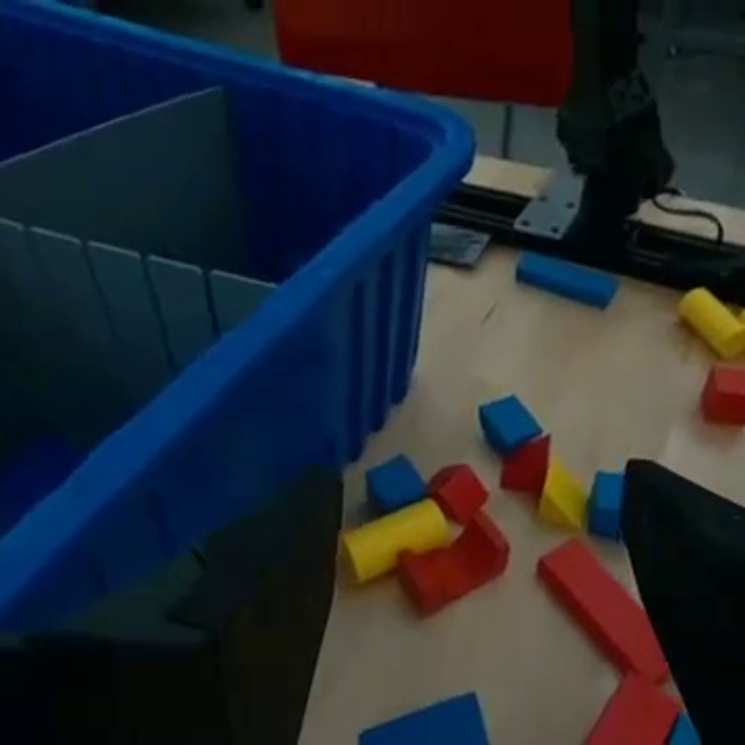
Prompt: To be centred horizontally in the shot, must the red block located at (578, 580) move to the right or to the left?
Response: left

Prompt: To bring the yellow block located at (408, 528) to the red block located at (578, 580), is the motion to the right or to the left in the image?
Response: right

Prompt: To move away from the red block located at (578, 580), should the gripper go up or down in the image?
Response: up

Prompt: If the goal is to close the gap to the yellow block located at (408, 528), should the gripper travel up or down in the image?
Response: down

Prompt: Is advancing the gripper 15 centimeters too little to take its fingertips up to the yellow block located at (408, 528)? Reply YES or NO.
Response: YES

